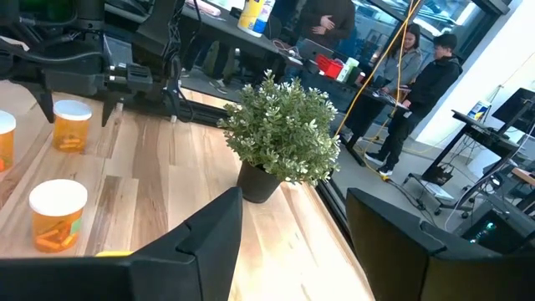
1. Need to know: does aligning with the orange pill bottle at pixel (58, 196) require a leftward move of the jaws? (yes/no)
Yes.
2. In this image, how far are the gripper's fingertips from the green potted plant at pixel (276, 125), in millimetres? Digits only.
281
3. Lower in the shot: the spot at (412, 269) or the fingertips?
The spot at (412, 269).
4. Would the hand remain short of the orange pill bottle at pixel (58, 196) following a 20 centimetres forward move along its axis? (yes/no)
No.
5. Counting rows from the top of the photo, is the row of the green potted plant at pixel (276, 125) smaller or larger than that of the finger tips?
Smaller.
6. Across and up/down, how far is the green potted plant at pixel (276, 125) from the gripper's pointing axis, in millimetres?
6 left, 46 down
